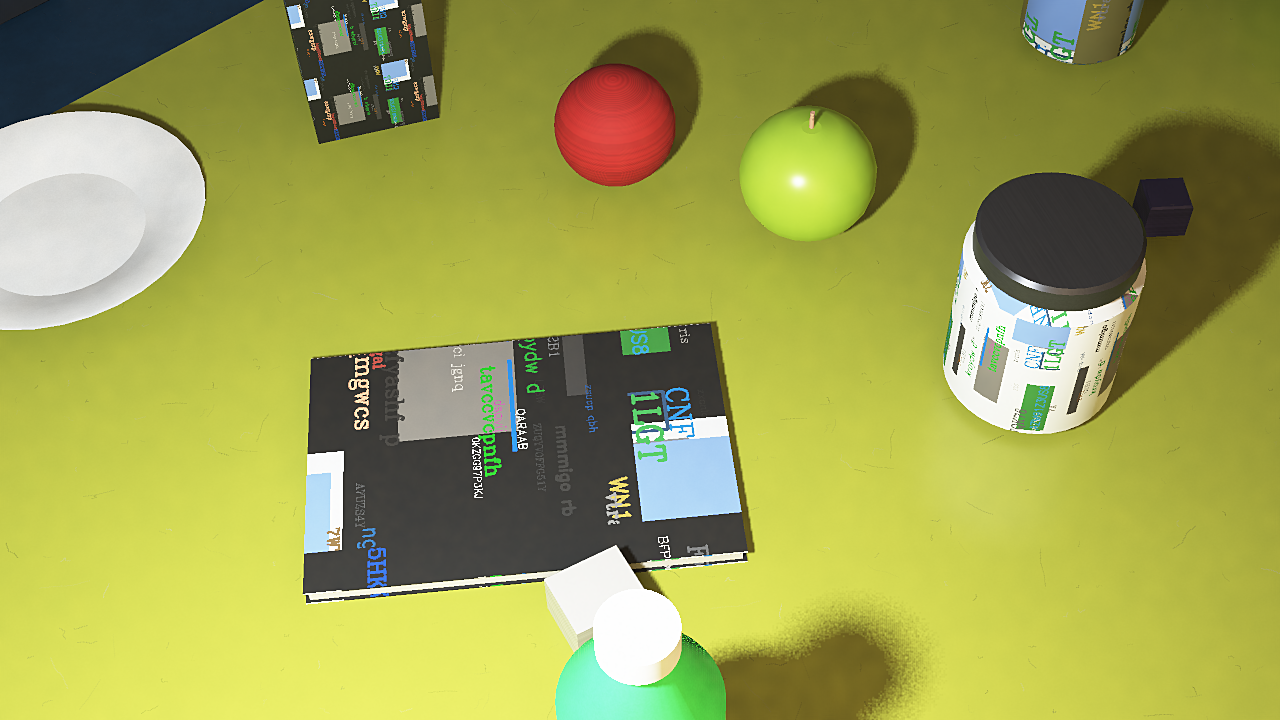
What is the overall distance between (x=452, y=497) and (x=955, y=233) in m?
0.313

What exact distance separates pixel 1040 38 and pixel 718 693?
53.3 centimetres

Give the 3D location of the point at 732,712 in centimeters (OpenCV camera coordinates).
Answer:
(4.0, 15.3, 72.8)

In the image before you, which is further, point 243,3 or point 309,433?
point 243,3

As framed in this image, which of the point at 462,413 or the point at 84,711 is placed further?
the point at 462,413

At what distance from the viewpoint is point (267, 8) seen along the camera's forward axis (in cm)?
103.9

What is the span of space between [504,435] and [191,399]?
16.4 cm

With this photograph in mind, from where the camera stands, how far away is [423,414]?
0.824 meters

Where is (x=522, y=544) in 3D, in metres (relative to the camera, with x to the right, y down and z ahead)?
(-0.054, 0.085, 0.774)

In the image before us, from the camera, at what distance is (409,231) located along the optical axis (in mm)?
915

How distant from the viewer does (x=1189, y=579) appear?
0.765 meters

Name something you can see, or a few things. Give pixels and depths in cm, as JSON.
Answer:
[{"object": "book", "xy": [516, 462], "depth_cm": 80.4}, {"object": "block", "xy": [1163, 206], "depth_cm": 88.2}]

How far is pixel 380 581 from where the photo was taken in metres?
0.763

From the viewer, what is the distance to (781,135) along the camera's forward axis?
33.98 inches

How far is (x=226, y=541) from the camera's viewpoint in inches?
31.11

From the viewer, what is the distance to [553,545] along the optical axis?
0.774 metres

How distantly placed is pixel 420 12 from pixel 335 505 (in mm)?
286
